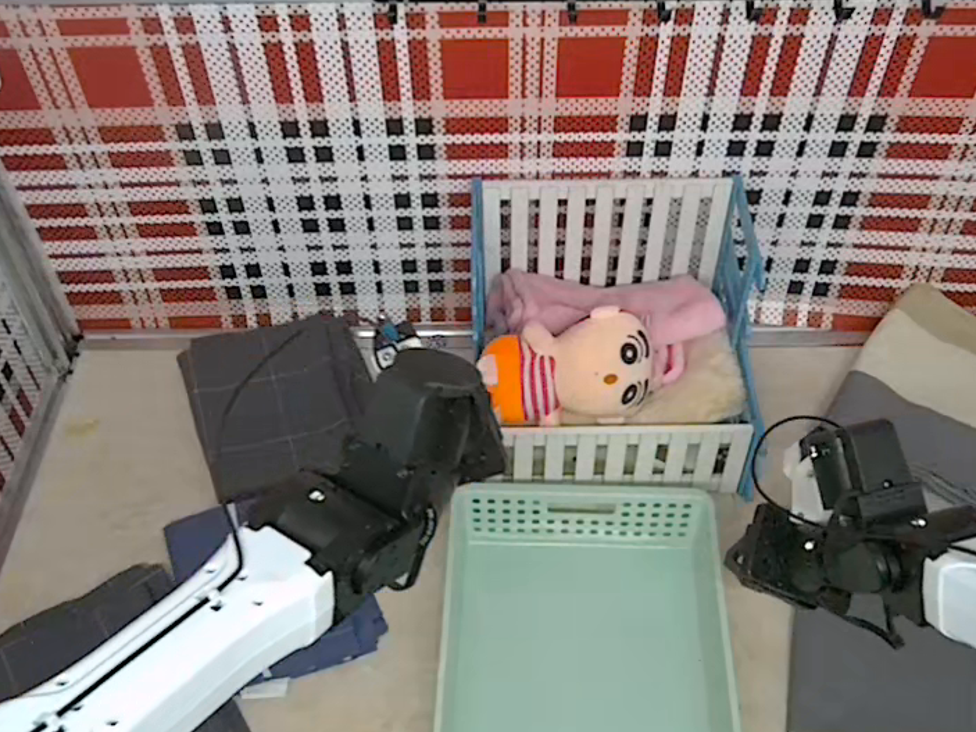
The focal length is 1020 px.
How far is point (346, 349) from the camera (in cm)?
121.7
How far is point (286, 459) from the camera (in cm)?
110.1
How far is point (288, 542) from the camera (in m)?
0.560
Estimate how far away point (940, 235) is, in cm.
118.4
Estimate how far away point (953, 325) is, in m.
1.211
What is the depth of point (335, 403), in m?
1.154
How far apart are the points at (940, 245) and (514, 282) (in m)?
0.507
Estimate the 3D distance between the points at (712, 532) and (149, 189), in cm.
71.1
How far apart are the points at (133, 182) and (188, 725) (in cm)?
79.0
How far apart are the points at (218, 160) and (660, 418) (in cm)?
54.9
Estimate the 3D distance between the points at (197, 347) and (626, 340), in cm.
53.4
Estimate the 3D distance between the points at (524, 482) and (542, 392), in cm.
11.0
